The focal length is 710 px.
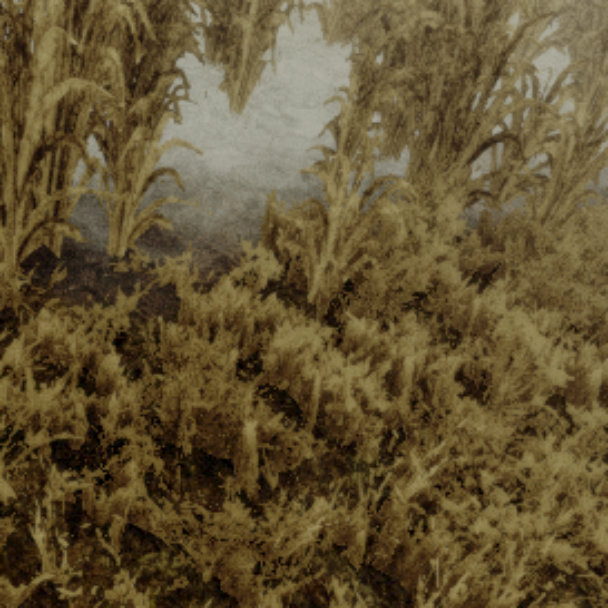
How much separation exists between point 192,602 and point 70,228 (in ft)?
5.70

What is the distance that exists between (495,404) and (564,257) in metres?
1.13

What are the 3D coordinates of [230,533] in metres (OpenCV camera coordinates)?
(-0.30, 0.82, 2.84)

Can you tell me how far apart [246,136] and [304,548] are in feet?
12.0

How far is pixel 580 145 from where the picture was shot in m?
5.01

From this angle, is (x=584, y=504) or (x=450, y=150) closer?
(x=584, y=504)

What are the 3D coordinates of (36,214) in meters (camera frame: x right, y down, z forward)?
(-1.36, -0.45, 3.44)

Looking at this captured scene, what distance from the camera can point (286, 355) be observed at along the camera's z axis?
3844 millimetres

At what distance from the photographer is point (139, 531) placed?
10.3ft

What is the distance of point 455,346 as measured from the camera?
4.64 metres

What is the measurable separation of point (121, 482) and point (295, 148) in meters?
3.69

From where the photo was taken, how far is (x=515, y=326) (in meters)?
4.11

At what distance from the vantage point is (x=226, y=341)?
3744 mm

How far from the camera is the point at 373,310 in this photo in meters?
4.30

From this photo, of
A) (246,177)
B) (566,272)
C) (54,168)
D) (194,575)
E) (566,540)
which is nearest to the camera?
(194,575)

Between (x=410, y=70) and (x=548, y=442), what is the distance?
294 cm

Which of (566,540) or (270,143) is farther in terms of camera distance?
(270,143)

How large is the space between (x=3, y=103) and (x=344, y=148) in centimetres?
280

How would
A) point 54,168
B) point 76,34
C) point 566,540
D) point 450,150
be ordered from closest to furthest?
point 76,34
point 566,540
point 54,168
point 450,150

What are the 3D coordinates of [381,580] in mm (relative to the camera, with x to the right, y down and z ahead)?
(283, 1114, 3380)

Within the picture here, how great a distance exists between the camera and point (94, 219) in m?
4.50

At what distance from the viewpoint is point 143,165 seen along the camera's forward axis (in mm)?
3892

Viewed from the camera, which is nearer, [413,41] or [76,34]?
[76,34]
